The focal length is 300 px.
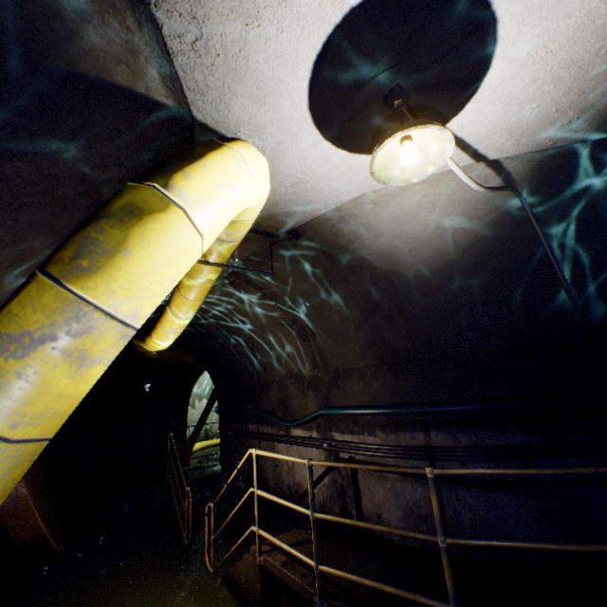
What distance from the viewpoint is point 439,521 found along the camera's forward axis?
2.49 meters

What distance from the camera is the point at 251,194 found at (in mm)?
1732

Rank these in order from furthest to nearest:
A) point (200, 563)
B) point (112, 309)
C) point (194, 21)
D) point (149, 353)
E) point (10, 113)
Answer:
1. point (149, 353)
2. point (200, 563)
3. point (10, 113)
4. point (194, 21)
5. point (112, 309)

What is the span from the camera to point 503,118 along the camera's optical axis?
2.21 m

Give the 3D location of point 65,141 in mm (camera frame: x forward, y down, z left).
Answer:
(1898, -1012, 1486)

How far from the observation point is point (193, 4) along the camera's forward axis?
143 cm

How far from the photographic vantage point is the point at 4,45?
55.2 inches

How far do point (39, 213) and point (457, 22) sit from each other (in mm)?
2912

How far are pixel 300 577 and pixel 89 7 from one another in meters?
4.94

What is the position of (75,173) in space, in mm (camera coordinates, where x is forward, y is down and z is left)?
(2129, -915, 1600)

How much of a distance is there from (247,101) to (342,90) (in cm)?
61

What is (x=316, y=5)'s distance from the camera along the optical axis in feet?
4.83

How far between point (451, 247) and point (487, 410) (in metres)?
1.98

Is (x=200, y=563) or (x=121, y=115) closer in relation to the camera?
(x=121, y=115)

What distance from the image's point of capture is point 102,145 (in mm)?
2061

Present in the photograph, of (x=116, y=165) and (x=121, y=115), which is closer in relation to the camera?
(x=121, y=115)

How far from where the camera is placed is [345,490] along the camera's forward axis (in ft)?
15.5

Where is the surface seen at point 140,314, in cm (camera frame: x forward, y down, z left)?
(126, 5, 67)

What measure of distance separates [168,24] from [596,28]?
2302mm

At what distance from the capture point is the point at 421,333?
13.1 ft

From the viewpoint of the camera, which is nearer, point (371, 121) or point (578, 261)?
point (371, 121)

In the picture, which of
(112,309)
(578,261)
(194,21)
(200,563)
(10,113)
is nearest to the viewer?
(112,309)

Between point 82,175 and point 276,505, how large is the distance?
656 centimetres
